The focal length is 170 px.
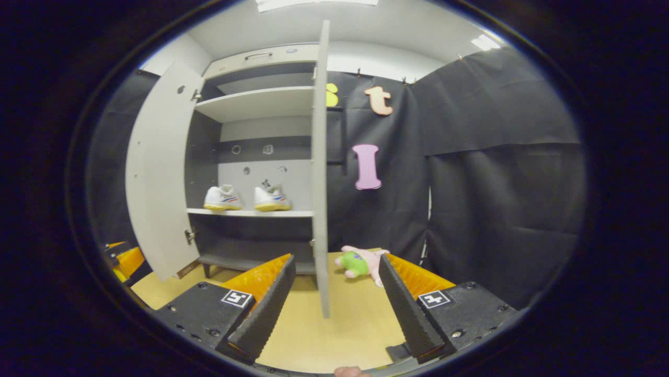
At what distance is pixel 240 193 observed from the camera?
700 millimetres

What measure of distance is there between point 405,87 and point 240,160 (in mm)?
1275

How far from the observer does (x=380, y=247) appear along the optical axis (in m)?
1.033

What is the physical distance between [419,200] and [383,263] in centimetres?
102.9

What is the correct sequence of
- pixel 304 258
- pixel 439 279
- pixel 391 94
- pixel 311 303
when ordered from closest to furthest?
1. pixel 439 279
2. pixel 311 303
3. pixel 304 258
4. pixel 391 94

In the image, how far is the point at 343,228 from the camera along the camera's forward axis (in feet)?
3.278

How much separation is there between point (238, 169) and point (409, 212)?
41.04 inches

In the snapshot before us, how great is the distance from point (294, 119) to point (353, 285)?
0.842 m

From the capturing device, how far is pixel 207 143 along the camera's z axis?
0.538 meters

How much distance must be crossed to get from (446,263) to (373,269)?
588 mm

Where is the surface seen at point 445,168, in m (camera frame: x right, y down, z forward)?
(0.658, -0.161, 0.834)

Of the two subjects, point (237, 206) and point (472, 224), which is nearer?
point (237, 206)

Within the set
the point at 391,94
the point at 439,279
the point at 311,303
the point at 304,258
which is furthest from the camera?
the point at 391,94

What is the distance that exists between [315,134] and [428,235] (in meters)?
1.145

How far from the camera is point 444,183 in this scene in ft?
2.822

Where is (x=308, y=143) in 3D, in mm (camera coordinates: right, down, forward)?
(-120, -246, 708)

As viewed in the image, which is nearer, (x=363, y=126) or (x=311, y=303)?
(x=311, y=303)

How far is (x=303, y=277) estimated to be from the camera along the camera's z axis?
22.42 inches

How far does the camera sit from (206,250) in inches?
18.93

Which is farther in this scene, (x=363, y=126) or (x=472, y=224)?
(x=363, y=126)

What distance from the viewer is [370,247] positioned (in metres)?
1.028

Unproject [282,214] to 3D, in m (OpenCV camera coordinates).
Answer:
(-0.147, 0.070, 0.444)

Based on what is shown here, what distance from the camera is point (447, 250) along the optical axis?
823 mm
